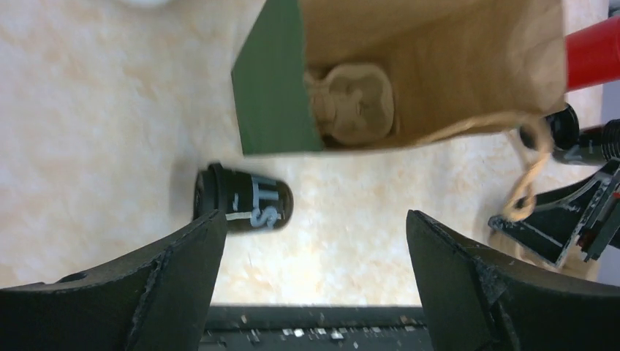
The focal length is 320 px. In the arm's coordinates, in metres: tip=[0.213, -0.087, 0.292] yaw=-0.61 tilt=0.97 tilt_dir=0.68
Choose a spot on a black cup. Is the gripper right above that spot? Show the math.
Black cup: at (252, 197)
Spot straight below the gripper: (243, 201)
Offset right in the image: about 0.011 m
Offset up in the image: about 0.005 m
Image right, in the arm's axes = (cos(yaw), sin(yaw)) = (cos(-0.61), sin(-0.61)) = (0.820, -0.573)
Image up, in the arm's axes = (-sin(yaw), cos(yaw)) = (0.573, 0.820)
Move = offset right * image right + offset up * image up = 0.011 * (0.820, -0.573) + 0.005 * (0.573, 0.820) = (0.012, -0.002) m
Goal = tip + move = (0.213, -0.087) + (0.012, -0.002) = (0.225, -0.089) m
Length of the move = sqrt(0.012^2 + (-0.002)^2) = 0.012 m
Lined up (within 0.02 m)? 0.012 < 0.02, so yes
